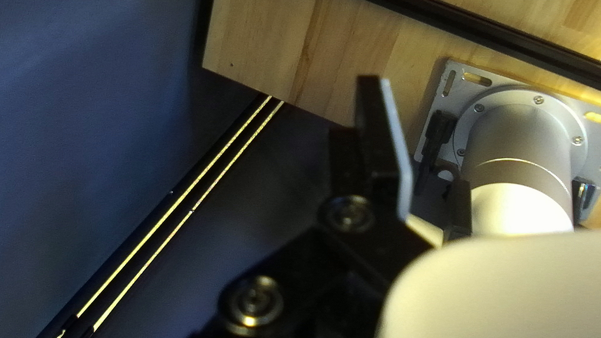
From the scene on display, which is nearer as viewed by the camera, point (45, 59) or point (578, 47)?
point (45, 59)

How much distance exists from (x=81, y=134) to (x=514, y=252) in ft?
1.788

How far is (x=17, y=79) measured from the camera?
451 mm

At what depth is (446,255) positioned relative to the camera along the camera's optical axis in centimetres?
7.7

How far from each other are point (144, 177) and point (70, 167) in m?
0.184

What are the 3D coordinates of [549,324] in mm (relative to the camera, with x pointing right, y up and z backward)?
(27, -16, -68)

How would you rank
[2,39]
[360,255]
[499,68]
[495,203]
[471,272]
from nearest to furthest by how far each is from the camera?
[471,272] → [360,255] → [2,39] → [495,203] → [499,68]

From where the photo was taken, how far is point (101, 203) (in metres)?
0.673

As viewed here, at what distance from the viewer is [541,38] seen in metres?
0.567

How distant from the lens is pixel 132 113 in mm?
652

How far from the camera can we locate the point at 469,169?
1.744 feet

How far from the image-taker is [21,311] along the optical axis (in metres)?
0.609

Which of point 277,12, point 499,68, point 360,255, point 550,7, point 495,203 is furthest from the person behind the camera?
point 277,12

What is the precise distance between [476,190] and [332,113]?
0.242 m

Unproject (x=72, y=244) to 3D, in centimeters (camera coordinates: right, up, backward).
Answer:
(-23.6, -7.7, -65.3)

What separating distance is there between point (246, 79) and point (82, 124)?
0.206 meters

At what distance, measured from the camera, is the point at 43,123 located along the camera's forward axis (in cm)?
50.6

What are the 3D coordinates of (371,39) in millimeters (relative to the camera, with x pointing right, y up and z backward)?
(73, 133, -625)

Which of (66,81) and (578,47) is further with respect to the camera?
(578,47)

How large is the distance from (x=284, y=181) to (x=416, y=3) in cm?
44.3

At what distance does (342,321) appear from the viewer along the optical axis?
10.7cm

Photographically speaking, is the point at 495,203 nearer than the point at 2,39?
No

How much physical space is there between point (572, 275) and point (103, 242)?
27.61 inches
